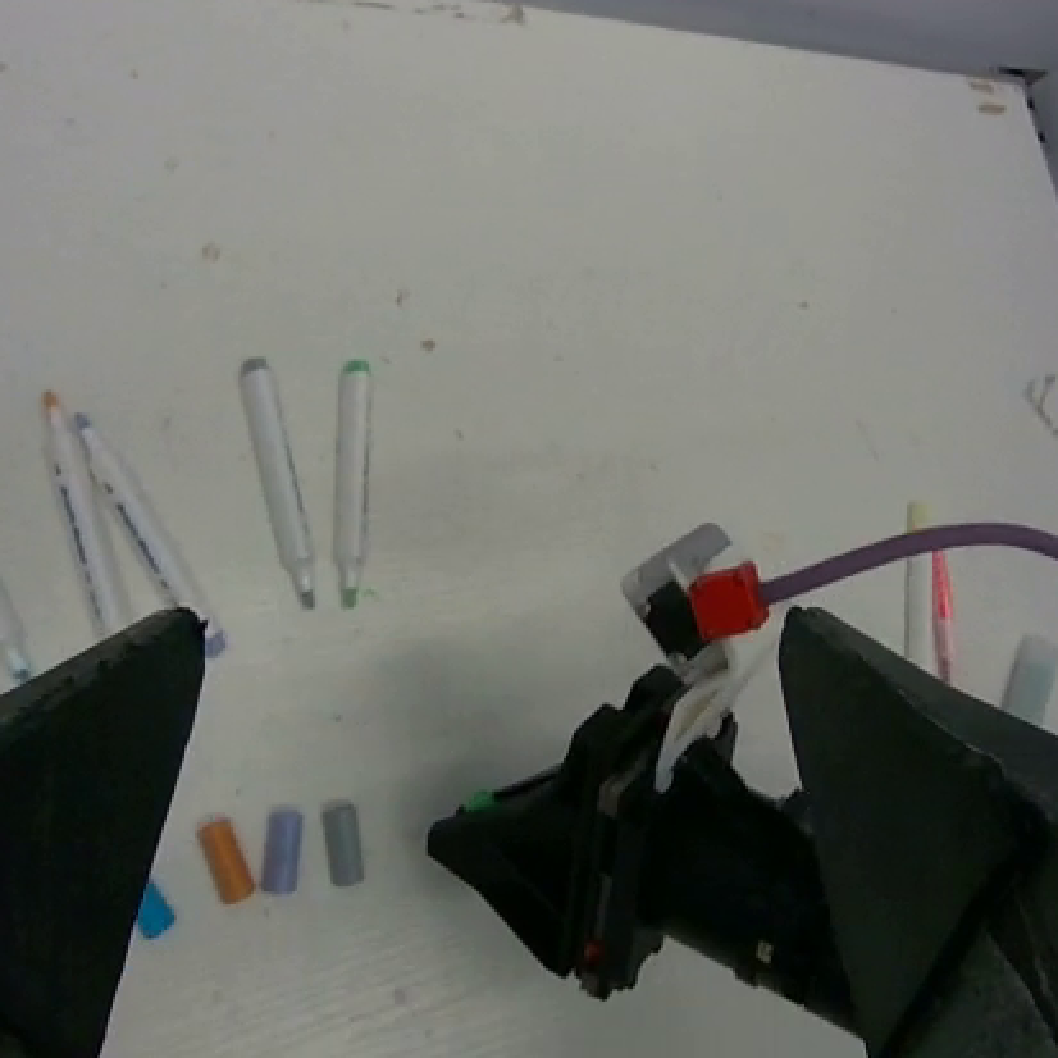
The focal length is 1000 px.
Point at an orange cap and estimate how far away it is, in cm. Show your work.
Pixel: (231, 877)
Endpoints: (211, 819), (240, 899)
Size in the image = √((240 − 211)² + (899 − 819)²) = 85 px
Real size ≈ 3.2 cm
Depth = focal length × real size / size in the image = 1000 × 3.2 / 85 = 37.6 cm
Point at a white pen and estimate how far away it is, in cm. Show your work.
Pixel: (272, 452)
Endpoints: (252, 359), (308, 609)
Size in the image = √((308 − 252)² + (609 − 359)²) = 256 px
Real size ≈ 11.2 cm
Depth = focal length × real size / size in the image = 1000 × 11.2 / 256 = 43.8 cm
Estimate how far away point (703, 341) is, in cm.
56.7
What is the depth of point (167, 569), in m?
0.398
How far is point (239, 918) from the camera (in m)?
0.384
